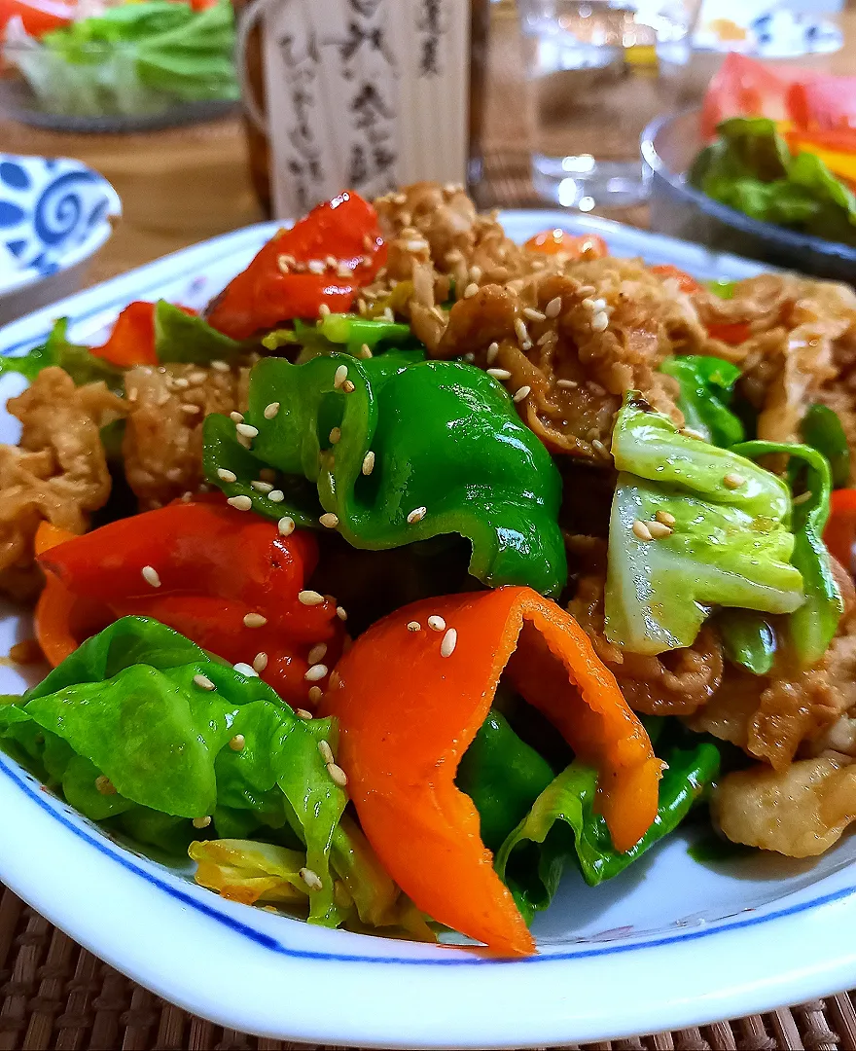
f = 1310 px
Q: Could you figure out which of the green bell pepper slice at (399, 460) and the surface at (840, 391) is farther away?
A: surface at (840, 391)
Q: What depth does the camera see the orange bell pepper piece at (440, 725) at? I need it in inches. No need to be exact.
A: 7
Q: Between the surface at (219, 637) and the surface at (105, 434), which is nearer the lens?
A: surface at (219, 637)
